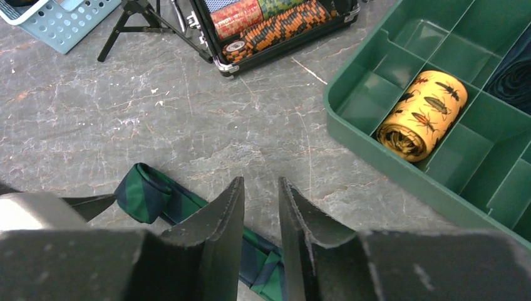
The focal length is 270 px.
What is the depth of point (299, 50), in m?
0.389
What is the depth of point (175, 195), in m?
0.342
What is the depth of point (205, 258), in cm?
5.4
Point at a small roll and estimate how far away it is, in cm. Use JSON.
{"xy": [421, 118], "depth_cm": 25.7}
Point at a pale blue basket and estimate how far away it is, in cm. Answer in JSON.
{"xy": [59, 23], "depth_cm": 40.8}
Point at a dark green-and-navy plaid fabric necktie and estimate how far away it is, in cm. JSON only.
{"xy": [151, 197], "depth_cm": 31.4}
